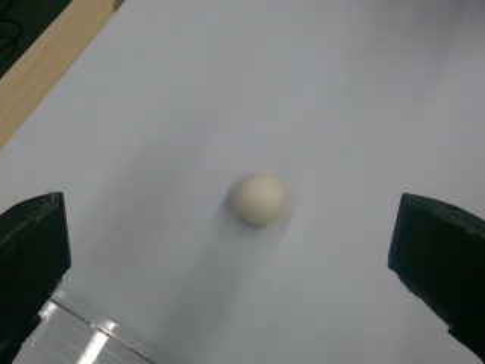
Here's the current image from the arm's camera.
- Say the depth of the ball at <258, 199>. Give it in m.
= 0.236
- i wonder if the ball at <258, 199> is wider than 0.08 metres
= no
